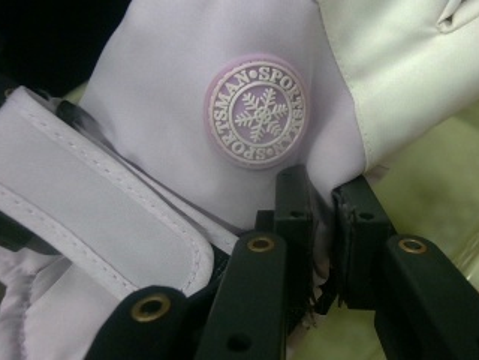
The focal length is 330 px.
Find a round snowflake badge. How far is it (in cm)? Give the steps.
Location: (258, 111)
Edges: (217, 143), (300, 81)
Apparent size = sqrt((300 - 217)**2 + (143 - 81)**2) = 104 px
True size ~ 2.9 cm
Depth = focal length * true size / apparent size = 330 * 2.9 / 104 = 9.2 cm
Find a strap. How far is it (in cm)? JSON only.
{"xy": [87, 209], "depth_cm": 8.5}
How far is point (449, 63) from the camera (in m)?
0.09
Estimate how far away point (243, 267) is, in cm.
6.4
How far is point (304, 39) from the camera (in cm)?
8.9
